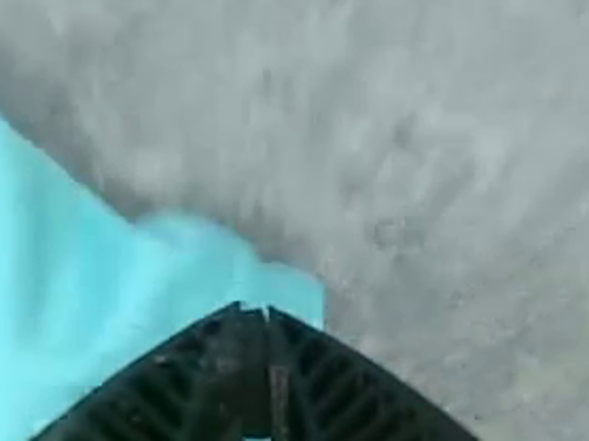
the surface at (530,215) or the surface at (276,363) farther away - The surface at (530,215).
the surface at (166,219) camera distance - 16cm.
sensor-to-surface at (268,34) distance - 16cm.
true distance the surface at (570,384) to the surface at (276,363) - 8cm.
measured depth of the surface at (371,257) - 17cm.
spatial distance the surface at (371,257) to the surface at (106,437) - 8cm.
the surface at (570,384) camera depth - 19cm.
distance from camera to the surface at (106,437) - 11cm.
